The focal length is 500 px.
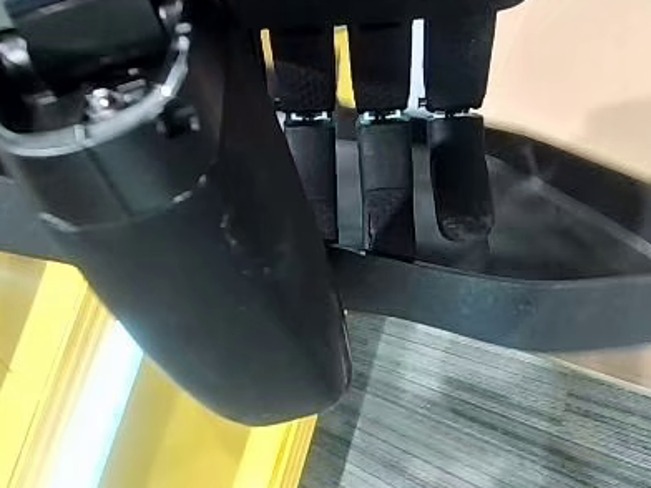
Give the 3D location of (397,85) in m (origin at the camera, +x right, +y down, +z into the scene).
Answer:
(0.017, -0.038, 0.117)

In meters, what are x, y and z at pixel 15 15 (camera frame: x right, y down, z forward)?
(-0.033, -0.024, 0.051)

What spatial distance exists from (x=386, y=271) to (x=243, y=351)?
0.047 meters

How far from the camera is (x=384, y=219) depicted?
0.119 m

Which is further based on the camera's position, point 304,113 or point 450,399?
point 450,399

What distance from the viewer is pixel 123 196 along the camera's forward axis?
1.97 inches

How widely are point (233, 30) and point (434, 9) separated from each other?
1.24 inches

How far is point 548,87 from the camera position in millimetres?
487

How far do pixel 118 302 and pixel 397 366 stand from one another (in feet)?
2.953

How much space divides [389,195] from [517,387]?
2.459ft

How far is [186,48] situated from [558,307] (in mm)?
85

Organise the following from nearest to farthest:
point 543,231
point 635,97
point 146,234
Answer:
point 146,234 → point 543,231 → point 635,97

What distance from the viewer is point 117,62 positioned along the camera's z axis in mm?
54

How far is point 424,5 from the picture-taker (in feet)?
0.233

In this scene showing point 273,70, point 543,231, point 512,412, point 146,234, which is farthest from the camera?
point 512,412

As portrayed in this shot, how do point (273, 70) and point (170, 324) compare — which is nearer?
point (170, 324)

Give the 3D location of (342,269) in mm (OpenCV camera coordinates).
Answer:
(4, 5, 111)

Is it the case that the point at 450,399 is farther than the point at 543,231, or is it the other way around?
the point at 450,399

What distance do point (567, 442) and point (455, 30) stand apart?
0.755 metres

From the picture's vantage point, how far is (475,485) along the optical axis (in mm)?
781

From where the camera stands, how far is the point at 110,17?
5.1 cm

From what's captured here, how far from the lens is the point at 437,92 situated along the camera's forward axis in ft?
0.387

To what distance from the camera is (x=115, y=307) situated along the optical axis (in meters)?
0.063
